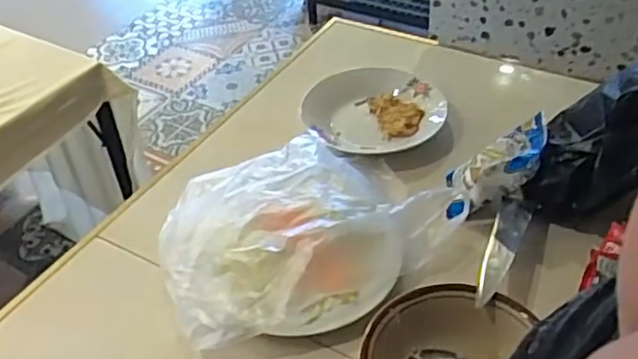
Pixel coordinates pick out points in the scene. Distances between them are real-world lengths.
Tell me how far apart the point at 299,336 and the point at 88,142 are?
1.100m

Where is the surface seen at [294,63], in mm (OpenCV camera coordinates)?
(-40, -191, 1114)

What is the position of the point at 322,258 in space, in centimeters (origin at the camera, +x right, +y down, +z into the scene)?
(0.4, 8.3, 71.2)

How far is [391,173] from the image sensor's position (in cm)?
87.6

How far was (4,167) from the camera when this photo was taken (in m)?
1.462

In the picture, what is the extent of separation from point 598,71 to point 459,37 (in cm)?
41.6

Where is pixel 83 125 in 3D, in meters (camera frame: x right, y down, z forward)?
(-0.547, -0.125, 1.584)

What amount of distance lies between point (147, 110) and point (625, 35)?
168.8 cm

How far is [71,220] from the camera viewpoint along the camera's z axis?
220.5 cm

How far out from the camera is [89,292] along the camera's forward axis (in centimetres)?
78.6

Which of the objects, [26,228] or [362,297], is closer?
[362,297]

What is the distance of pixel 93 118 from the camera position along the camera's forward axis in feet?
5.204

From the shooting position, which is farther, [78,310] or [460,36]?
[460,36]

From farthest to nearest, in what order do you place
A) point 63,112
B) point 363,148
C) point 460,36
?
point 460,36
point 63,112
point 363,148

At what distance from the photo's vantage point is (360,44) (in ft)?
3.857

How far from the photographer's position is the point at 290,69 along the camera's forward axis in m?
1.104

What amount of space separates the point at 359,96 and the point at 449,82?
0.143 m

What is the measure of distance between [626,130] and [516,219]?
0.642 ft

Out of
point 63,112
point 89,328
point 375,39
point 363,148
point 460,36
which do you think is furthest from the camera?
point 460,36

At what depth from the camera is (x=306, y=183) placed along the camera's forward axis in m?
0.785

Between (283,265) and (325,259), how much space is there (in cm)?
4.5

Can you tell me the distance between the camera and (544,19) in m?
1.912

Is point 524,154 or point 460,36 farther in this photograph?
point 460,36
